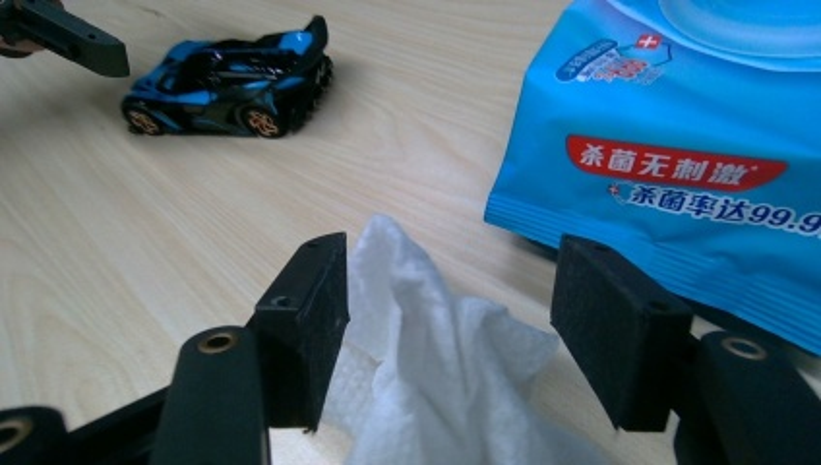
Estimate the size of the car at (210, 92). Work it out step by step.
True span ≈ 13.0 cm
Edges: (122, 110), (331, 70)
Apparent span = √((331 - 122)² + (110 - 70)²) = 213 px
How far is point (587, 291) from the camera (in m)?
0.086
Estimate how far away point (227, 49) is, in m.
0.248
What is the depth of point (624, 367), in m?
0.073
